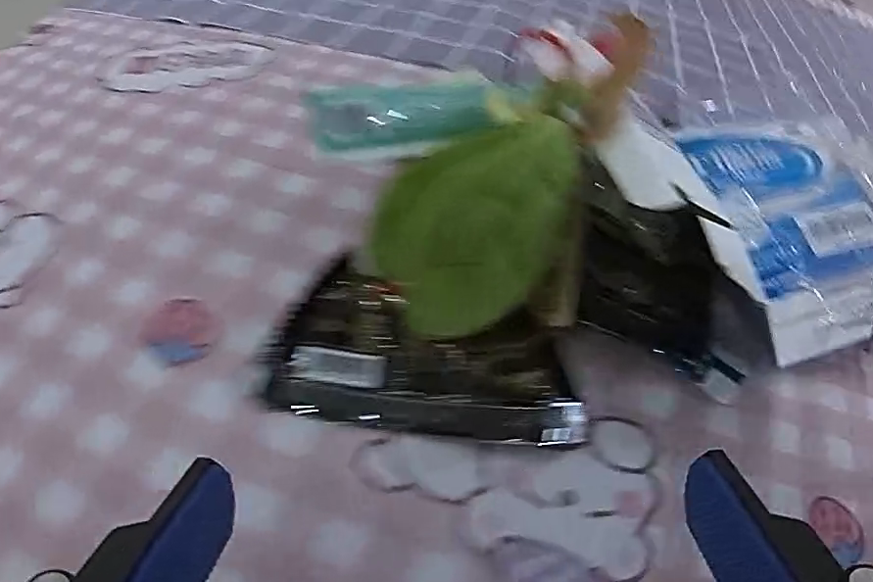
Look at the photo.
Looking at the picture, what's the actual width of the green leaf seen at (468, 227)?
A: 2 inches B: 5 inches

A

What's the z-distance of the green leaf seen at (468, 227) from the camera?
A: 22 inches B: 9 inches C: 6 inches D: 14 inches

C

